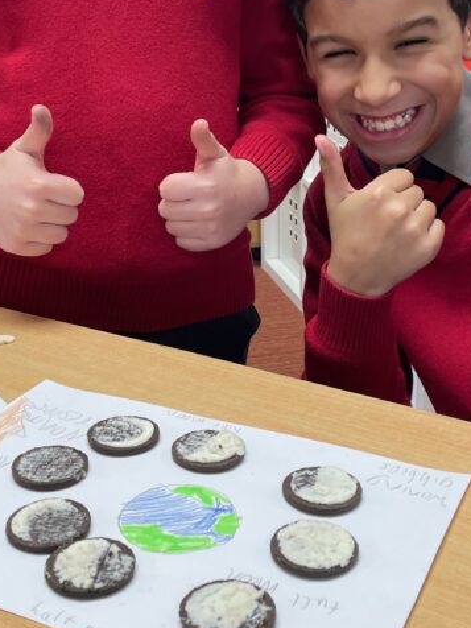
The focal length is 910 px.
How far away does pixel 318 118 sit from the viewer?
3.61 ft

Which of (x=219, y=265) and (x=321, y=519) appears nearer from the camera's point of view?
(x=321, y=519)

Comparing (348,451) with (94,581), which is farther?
(348,451)

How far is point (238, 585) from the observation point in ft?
1.90

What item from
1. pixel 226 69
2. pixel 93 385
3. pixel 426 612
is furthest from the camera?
pixel 226 69

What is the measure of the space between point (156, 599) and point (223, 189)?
435 mm

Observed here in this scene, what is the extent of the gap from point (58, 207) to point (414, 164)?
420 mm

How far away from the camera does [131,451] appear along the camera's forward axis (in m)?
0.71

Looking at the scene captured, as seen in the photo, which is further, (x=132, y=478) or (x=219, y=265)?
(x=219, y=265)

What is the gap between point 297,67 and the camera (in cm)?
109

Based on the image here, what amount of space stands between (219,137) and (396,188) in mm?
211

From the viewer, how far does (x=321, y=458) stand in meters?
0.71

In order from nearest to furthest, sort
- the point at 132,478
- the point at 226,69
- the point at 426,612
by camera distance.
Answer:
1. the point at 426,612
2. the point at 132,478
3. the point at 226,69

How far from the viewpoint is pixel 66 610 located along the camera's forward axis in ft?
1.89

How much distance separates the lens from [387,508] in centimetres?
66

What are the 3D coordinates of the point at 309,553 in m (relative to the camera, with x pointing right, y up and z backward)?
(0.05, -0.15, -0.60)

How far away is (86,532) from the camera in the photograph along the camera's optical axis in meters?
0.63

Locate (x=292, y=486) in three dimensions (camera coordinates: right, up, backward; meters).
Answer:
(0.04, -0.12, -0.67)

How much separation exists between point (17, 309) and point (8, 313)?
0.08 metres

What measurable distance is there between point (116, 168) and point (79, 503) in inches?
16.4

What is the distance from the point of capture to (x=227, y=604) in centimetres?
57

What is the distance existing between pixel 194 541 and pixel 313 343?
412 millimetres

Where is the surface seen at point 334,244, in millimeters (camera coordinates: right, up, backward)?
(100, 71, -926)
